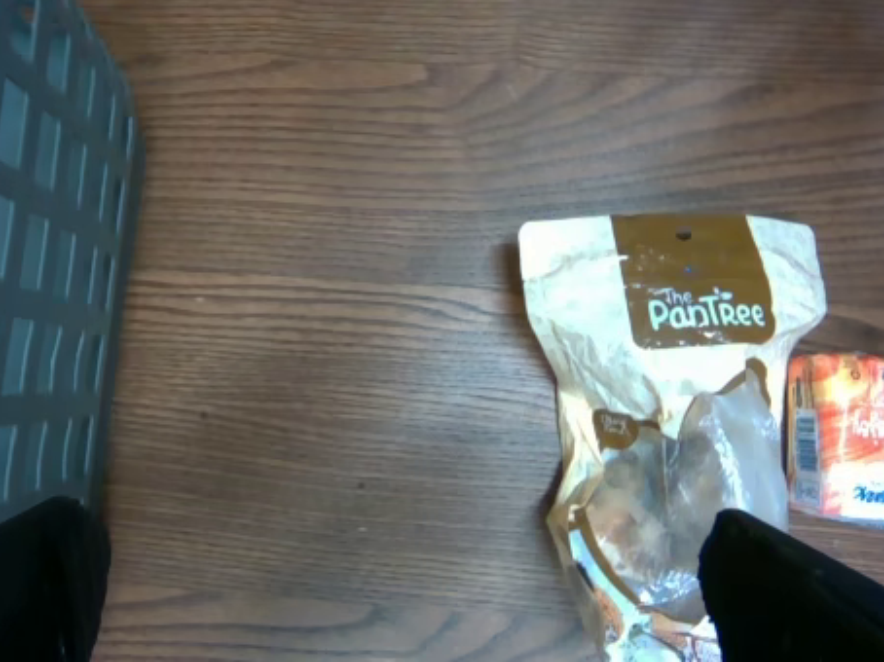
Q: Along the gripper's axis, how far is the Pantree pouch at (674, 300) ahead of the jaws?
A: 7.3 in
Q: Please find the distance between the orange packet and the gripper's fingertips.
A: 11.4 in
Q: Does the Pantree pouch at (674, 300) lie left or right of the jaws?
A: right
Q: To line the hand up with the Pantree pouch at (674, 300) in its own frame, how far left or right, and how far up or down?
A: right 4.9 in / down 1.8 in
